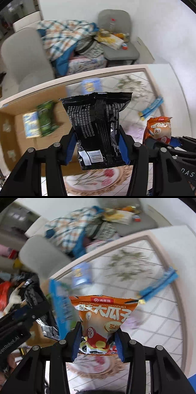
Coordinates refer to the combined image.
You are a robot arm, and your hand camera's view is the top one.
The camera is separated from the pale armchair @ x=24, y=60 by 497 millimeters.
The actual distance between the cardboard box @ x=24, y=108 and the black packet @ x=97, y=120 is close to 350 millimeters.
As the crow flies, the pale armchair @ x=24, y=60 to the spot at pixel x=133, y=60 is 1009 millimeters.
